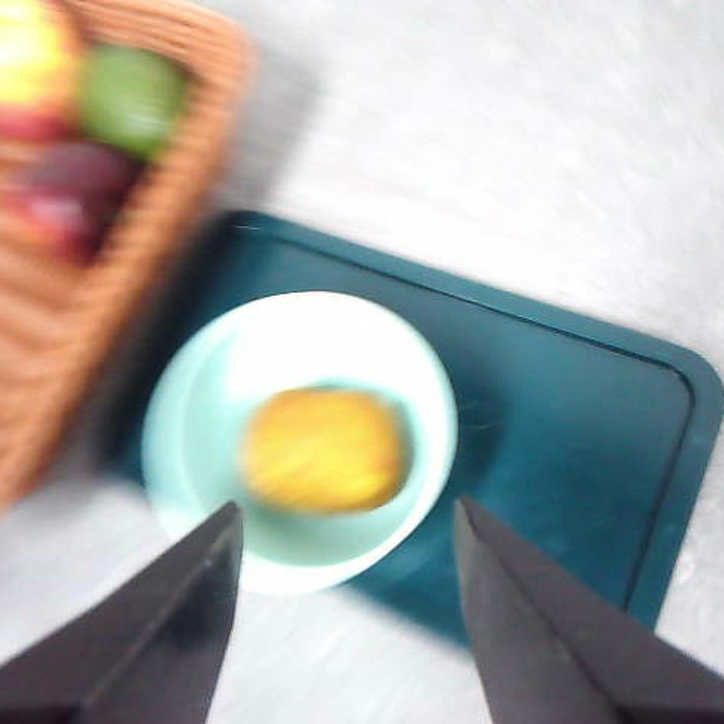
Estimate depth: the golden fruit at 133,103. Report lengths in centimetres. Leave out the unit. 33.7
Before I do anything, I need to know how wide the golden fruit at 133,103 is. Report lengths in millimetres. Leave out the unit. 54
